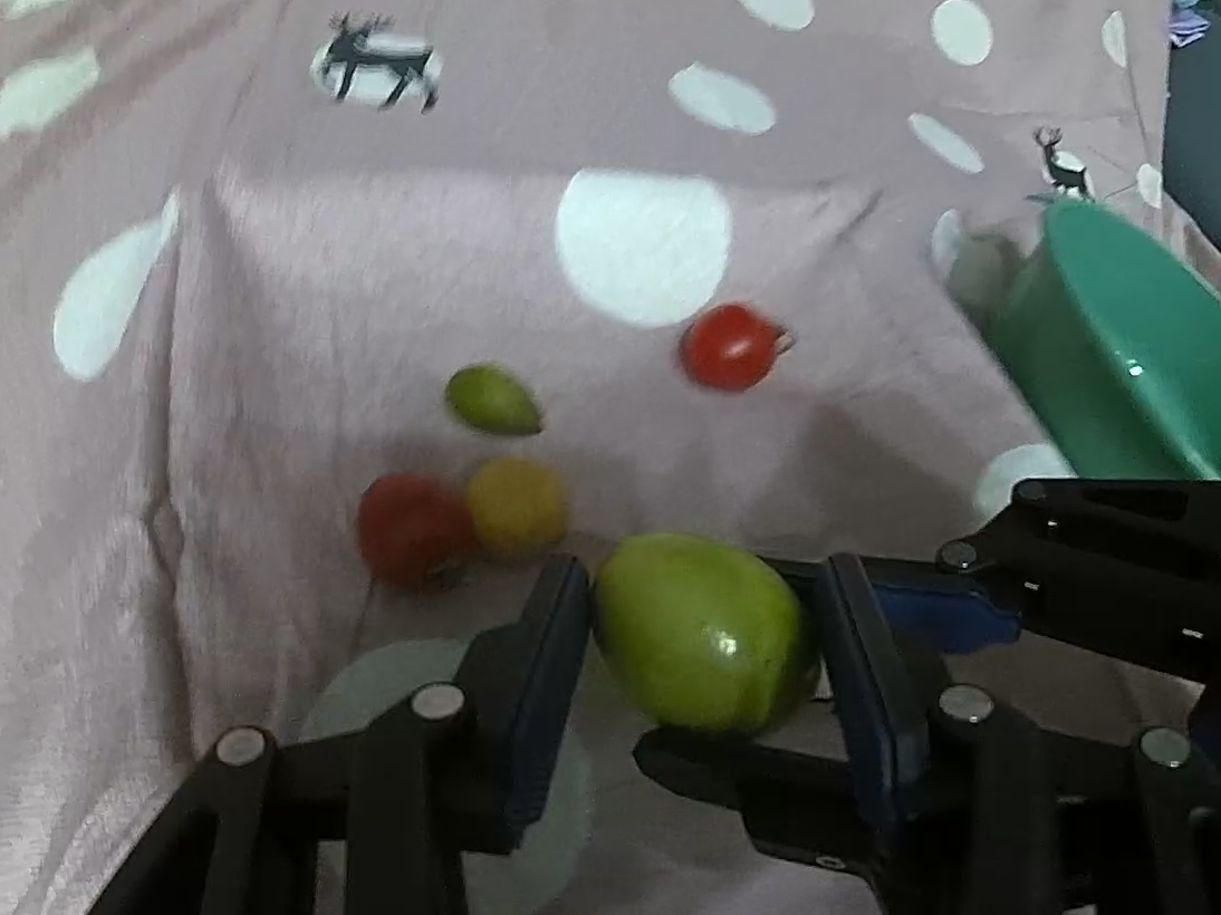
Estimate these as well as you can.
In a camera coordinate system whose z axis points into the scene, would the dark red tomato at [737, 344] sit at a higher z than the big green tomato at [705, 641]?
yes
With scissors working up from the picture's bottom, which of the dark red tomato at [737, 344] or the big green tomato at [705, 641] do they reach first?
the big green tomato
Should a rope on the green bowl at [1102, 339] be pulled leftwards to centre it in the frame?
yes
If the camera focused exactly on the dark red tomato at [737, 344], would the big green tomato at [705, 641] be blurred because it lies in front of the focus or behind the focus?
in front of the focus
